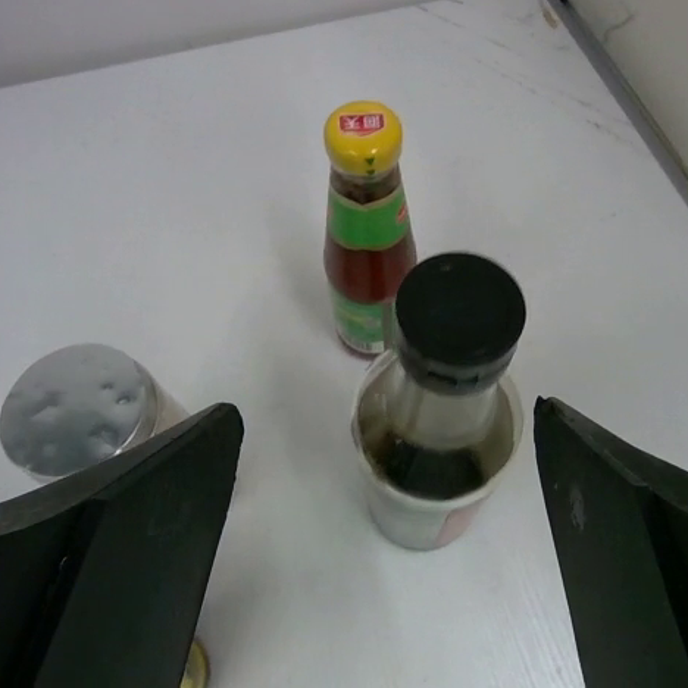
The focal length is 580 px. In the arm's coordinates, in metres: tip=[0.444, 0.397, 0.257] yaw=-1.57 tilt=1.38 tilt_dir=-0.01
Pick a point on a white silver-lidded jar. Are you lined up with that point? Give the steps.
White silver-lidded jar: at (86, 402)
Spot straight below the gripper: (381, 483)
Gap right in the image ≈ -0.116 m
Gap up in the image ≈ 0.033 m
Image right, in the arm's axes = (cos(yaw), sin(yaw)) = (cos(-1.57), sin(-1.57)) = (0.001, -1.000)
Image up, in the arm's axes = (-sin(yaw), cos(yaw)) = (1.000, 0.001)
Move = gap right × image right + gap up × image up = -0.116 × (0.001, -1.000) + 0.033 × (1.000, 0.001) = (0.033, 0.116) m
Target = tip + move = (0.444, 0.397) + (0.033, 0.116) = (0.477, 0.513) m
Length of the move = √(0.033² + 0.116²) = 0.121 m
Lined up (within 0.02 m)? 0.121 ≥ 0.02, so no
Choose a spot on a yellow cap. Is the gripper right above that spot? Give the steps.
Yellow cap: at (363, 130)
Spot straight below the gripper: (381, 483)
Gap right in the image ≈ -0.011 m
Gap up in the image ≈ 0.134 m
Image right, in the arm's axes = (cos(yaw), sin(yaw)) = (cos(-1.57), sin(-1.57)) = (0.001, -1.000)
Image up, in the arm's axes = (-sin(yaw), cos(yaw)) = (1.000, 0.001)
Move = gap right × image right + gap up × image up = -0.011 × (0.001, -1.000) + 0.134 × (1.000, 0.001) = (0.134, 0.011) m
Target = tip + move = (0.444, 0.397) + (0.134, 0.011) = (0.578, 0.408) m
Length of the move = √(0.134² + 0.011²) = 0.134 m
Lined up (within 0.02 m)? 0.134 ≥ 0.02, so no
